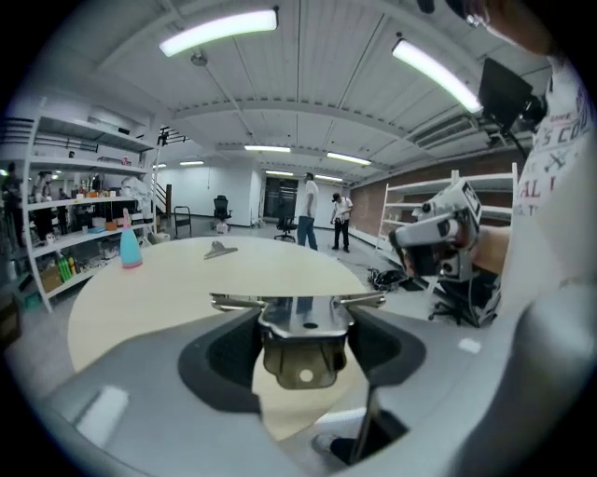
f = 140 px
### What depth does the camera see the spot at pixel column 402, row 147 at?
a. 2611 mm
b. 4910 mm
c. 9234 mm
a

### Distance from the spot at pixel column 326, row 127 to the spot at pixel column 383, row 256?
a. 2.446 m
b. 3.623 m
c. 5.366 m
b

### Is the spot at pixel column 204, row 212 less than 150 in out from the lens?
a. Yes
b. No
b

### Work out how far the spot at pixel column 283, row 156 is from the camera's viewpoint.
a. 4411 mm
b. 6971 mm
a

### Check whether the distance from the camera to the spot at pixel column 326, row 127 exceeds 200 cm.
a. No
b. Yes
b

